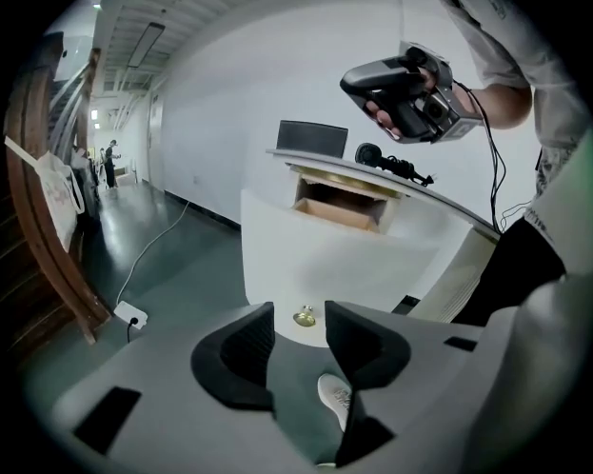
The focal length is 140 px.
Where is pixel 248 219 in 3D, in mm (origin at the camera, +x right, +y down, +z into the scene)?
(-56, -21, 164)

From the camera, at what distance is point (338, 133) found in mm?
327

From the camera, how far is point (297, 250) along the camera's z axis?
0.443 feet

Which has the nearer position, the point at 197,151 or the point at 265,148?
the point at 265,148

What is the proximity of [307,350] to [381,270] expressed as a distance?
77.5cm

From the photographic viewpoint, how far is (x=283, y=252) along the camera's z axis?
0.14 meters

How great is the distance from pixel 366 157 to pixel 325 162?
16.8cm

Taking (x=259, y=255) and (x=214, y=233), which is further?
(x=214, y=233)

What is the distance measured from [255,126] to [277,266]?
1.14 meters

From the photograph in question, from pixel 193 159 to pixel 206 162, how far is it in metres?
0.27

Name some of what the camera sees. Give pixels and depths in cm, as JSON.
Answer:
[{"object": "small brass knob", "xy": [304, 315], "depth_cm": 15.4}]

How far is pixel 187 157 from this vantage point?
1313 mm

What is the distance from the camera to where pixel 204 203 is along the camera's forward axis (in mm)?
1450

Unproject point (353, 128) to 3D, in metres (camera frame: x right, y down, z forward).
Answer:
(0.316, -0.602, 0.645)

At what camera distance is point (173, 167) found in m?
1.53

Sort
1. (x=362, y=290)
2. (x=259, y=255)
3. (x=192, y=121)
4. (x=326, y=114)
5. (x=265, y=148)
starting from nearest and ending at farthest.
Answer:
1. (x=362, y=290)
2. (x=259, y=255)
3. (x=326, y=114)
4. (x=265, y=148)
5. (x=192, y=121)

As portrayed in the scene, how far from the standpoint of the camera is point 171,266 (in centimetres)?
85.3

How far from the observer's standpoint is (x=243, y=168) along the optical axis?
1.05 metres
